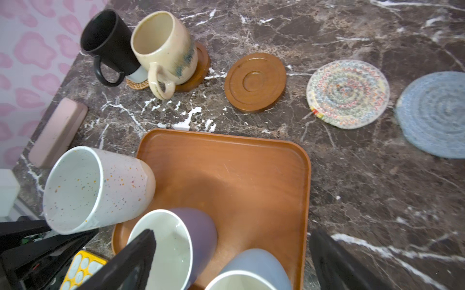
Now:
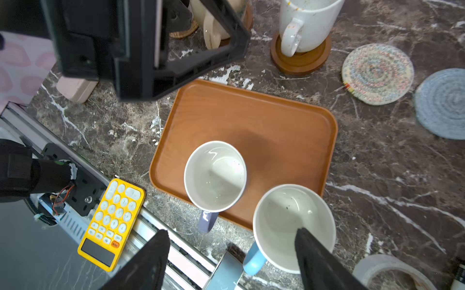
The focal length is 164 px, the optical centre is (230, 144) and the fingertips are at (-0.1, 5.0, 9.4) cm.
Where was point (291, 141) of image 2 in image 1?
[261, 185]
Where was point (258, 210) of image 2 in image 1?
out of view
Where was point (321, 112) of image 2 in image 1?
[290, 147]
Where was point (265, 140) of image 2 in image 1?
[233, 186]
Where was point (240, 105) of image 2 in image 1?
[204, 150]
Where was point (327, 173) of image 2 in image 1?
[307, 222]
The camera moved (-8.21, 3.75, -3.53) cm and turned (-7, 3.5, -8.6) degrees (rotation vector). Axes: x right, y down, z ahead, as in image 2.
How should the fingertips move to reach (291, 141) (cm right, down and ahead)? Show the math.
Same point in image 1: (261, 185)
Lens distortion: small
With the camera's turn undone = (261, 185) rotated by (7, -3.5, 8.6) degrees = (245, 167)
Parallax in x = 245 − 291 = -46 px
Pixels from centre = 245 − 230 = 15 px
Depth = (focal length × move right − pixels from centre × move ahead) ÷ parallax = (164 × (-8.21) − 15 × (-3.53)) ÷ (-46) = (-1346.44 − (-52.95)) ÷ (-46) = -1293.49 ÷ (-46) = 28.1 cm
Right of the camera = (x − centre x) × depth ÷ focal length = (291 − 230) × 28.1 ÷ 164 = 10.5 cm
Down from the camera = (y − centre y) × depth ÷ focal length = (141 − 144) × 28.1 ÷ 164 = -0.5 cm
From the fingertips = (right, down, depth) − fingertips = (10.5, -0.5, 28.1) − (-0.1, 5.0, 9.4) = (10.6, -5.5, 18.7) cm
Between the fingers? no
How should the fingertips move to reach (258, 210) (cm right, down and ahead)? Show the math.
Same point in image 1: out of view, so can't triangulate
Estimated depth ≈ 18.5 cm
Right of the camera ≈ 3.1 cm
Down from the camera ≈ 7.0 cm
From the fingertips = (right, down, depth) − fingertips = (3.1, 7.0, 18.5) − (-0.1, 5.0, 9.4) = (3.2, 2.0, 9.1) cm
Between the fingers? no
